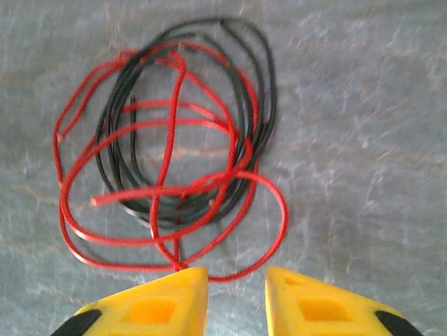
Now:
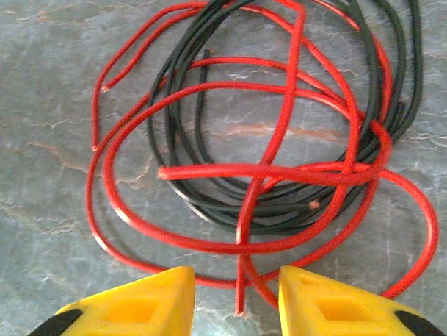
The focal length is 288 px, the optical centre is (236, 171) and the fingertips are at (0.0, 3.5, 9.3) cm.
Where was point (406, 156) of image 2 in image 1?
[273, 159]
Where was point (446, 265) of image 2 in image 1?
[302, 228]
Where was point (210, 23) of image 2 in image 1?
[130, 78]
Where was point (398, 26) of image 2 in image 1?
[258, 65]
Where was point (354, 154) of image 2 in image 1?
[232, 163]
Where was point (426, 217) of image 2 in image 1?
[280, 203]
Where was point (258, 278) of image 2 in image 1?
[180, 260]
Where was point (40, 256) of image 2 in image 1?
[33, 274]
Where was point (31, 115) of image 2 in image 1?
[5, 164]
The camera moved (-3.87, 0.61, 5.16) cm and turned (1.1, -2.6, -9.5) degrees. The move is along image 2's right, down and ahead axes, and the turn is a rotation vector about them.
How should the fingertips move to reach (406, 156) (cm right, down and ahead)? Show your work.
Match in image 1: (273, 159)
Lens distortion: small
Corrected for the turn = (273, 159) rotated by (-1.1, 2.6, 9.5) degrees = (287, 172)
Parallax in x = 287 - 406 = -119 px
Pixels from centre = 287 - 236 = 51 px
Depth = (focal length * move right - pixels from centre * move ahead) / parallax = (288 * (-3.87) - 51 * 5.16) / (-119) = (-1114.56 - 263.16) / (-119) = -1377.72 / (-119) = 11.6 cm
Right of the camera = (x - centre x) * depth / focal length = (406 - 236) * 11.6 / 288 = 6.8 cm
Down from the camera = (y - centre y) * depth / focal length = (156 - 171) * 11.6 / 288 = -0.6 cm
Offset = (right, down, depth) - fingertips = (6.8, -0.6, 11.6) - (0.0, 3.5, 9.3) = (6.8, -4.1, 2.3) cm
Is that point where the fingertips would close? no
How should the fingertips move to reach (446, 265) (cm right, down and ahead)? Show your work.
Match in image 1: (302, 228)
Lens distortion: small
Corrected for the turn = (302, 228) rotated by (-1.1, 2.6, 9.5) degrees = (305, 246)
Parallax in x = 305 - 446 = -141 px
Pixels from centre = 305 - 236 = 69 px
Depth = (focal length * move right - pixels from centre * move ahead) / parallax = (288 * (-3.87) - 69 * 5.16) / (-141) = (-1114.56 - 356.04) / (-141) = -1470.6 / (-141) = 10.4 cm
Right of the camera = (x - centre x) * depth / focal length = (446 - 236) * 10.4 / 288 = 7.6 cm
Down from the camera = (y - centre y) * depth / focal length = (265 - 171) * 10.4 / 288 = 3.4 cm
Offset = (right, down, depth) - fingertips = (7.6, 3.4, 10.4) - (0.0, 3.5, 9.3) = (7.6, -0.1, 1.1) cm
Is that point where the fingertips would close? no
